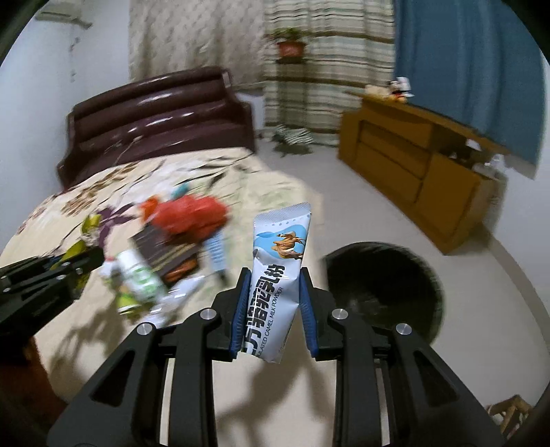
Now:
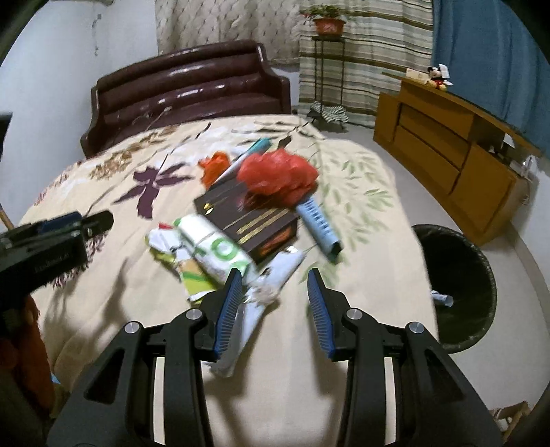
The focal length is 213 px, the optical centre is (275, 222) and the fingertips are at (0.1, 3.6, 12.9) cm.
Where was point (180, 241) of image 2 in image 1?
[119, 269]
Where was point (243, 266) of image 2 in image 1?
[154, 288]
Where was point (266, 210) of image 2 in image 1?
[178, 245]
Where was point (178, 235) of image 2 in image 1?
[118, 265]
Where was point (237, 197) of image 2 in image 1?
[159, 235]
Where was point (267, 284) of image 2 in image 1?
[170, 301]
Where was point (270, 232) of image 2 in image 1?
[176, 262]
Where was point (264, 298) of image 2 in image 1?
[167, 312]
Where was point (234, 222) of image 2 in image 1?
[155, 255]
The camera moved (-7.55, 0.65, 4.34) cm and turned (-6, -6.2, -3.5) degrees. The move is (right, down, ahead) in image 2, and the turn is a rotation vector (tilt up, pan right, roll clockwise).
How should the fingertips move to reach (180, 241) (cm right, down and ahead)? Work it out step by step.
Match in image 1: (119, 269)
Lens distortion: too large to triangulate
Depth by eye ≈ 16.4 cm
Right of the camera ≈ -7.9 cm
Down from the camera ≈ 1.6 cm
Offset = (right, down, depth) - fingertips = (-7.9, 1.6, 16.4) - (0.1, 3.6, 12.9) = (-8.0, -2.0, 3.5) cm
Between the fingers? no
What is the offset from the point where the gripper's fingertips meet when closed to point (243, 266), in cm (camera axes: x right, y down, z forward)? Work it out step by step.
Match in image 1: (154, 288)
Lens distortion: too large to triangulate
Depth by eye ≈ 14.1 cm
Right of the camera = (x - centre x) · depth / focal length = (243 - 275) · 14.1 / 213 = -2.1 cm
Down from the camera = (y - centre y) · depth / focal length = (266 - 222) · 14.1 / 213 = 2.9 cm
Offset = (right, down, depth) - fingertips = (-2.1, 2.9, 14.1) - (0.1, 3.6, 12.9) = (-2.2, -0.7, 1.2) cm
Between the fingers? maybe
